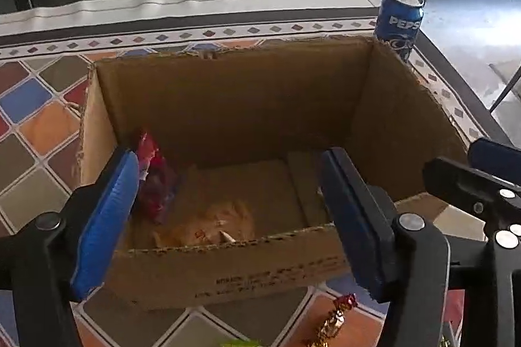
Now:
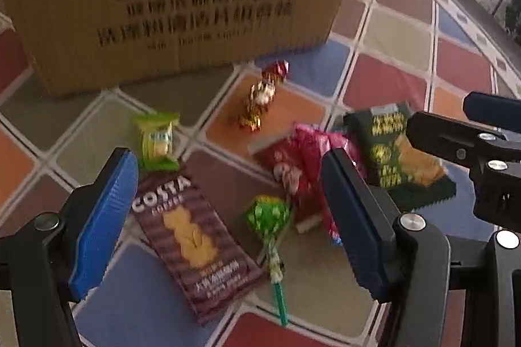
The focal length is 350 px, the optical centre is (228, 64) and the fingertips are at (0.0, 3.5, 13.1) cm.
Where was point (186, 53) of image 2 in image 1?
[270, 291]
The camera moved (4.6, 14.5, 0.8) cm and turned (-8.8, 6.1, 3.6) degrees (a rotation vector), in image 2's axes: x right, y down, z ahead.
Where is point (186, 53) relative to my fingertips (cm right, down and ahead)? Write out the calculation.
Same point in image 1: (270, 291)
Lens distortion: too large to triangulate
Estimated depth ~ 24.7 cm
Right of the camera = (x - centre x) * depth / focal length = (186 - 228) * 24.7 / 350 = -3.0 cm
Down from the camera = (y - centre y) * depth / focal length = (53 - 64) * 24.7 / 350 = -0.8 cm
From the fingertips = (right, down, depth) - fingertips = (-3.0, -0.8, 24.7) - (0.0, 3.5, 13.1) = (-3.0, -4.3, 11.6) cm
Between the fingers? no
